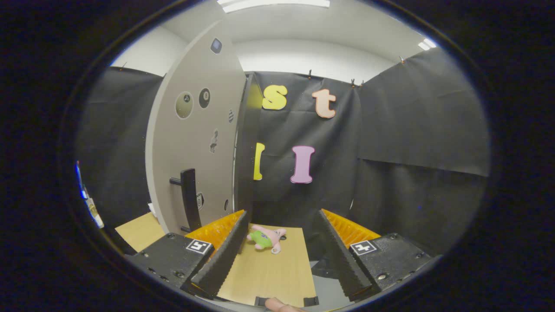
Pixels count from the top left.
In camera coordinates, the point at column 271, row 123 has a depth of 100.2 cm.
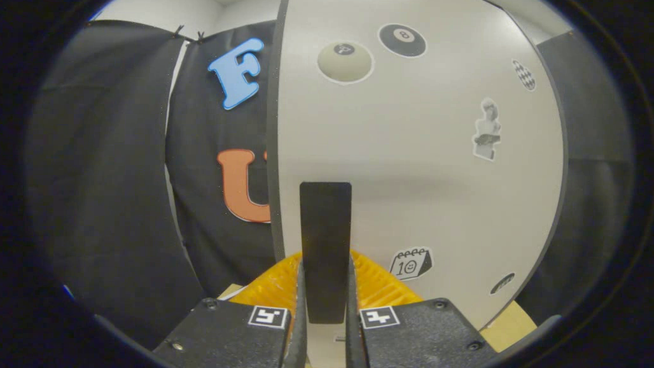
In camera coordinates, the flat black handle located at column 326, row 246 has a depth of 13.2 cm.
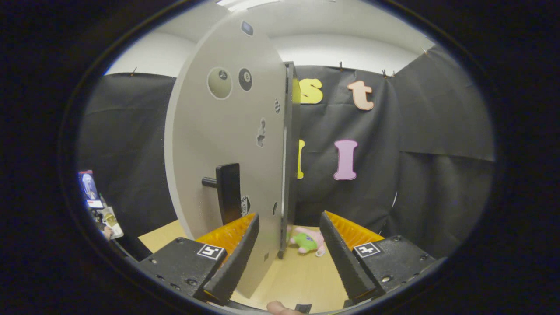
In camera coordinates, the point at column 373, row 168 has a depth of 85.4 cm.
